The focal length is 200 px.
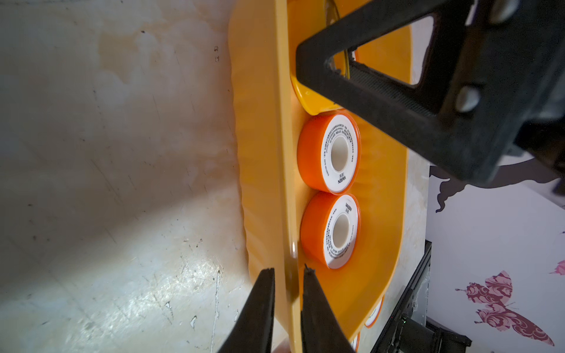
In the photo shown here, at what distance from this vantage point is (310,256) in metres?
0.184

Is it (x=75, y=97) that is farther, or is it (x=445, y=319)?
(x=445, y=319)

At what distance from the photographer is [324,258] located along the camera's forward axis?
17.3 cm

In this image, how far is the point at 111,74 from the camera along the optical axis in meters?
0.090

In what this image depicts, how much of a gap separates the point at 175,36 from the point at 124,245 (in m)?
0.105

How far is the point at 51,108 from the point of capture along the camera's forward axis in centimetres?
7.9

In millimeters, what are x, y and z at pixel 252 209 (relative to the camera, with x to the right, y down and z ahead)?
(-19, 23, 122)

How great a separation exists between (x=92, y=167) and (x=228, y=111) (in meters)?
0.074

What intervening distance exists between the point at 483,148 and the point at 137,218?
0.147 meters

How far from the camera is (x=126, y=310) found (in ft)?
0.335

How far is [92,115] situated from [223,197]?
0.075m

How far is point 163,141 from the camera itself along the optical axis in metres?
0.106

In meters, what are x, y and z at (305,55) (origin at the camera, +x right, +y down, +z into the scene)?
(0.009, -0.045, 0.083)

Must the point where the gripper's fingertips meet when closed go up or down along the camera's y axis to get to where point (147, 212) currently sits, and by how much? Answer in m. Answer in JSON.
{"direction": "up", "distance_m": 0.030}

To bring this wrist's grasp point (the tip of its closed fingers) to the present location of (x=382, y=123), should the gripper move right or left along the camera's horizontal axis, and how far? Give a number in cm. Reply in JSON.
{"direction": "right", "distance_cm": 3.9}

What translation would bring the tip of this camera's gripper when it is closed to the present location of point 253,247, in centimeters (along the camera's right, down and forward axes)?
(-2.0, -0.2, 3.7)

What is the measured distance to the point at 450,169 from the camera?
2.72 inches

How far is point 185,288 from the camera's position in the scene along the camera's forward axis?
12.2cm

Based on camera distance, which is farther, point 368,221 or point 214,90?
point 368,221

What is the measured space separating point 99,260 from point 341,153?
0.178 m

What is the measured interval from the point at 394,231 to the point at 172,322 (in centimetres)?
20.1

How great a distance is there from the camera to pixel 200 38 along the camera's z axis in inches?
4.47

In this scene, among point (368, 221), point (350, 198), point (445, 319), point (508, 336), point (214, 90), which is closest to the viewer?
point (214, 90)

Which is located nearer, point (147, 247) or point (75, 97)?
point (75, 97)

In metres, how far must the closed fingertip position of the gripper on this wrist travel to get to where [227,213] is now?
0.062

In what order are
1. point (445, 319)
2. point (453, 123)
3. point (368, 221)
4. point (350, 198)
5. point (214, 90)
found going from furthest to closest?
point (445, 319)
point (368, 221)
point (350, 198)
point (214, 90)
point (453, 123)

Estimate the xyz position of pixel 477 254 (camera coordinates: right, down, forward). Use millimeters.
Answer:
(548, 224, 559)
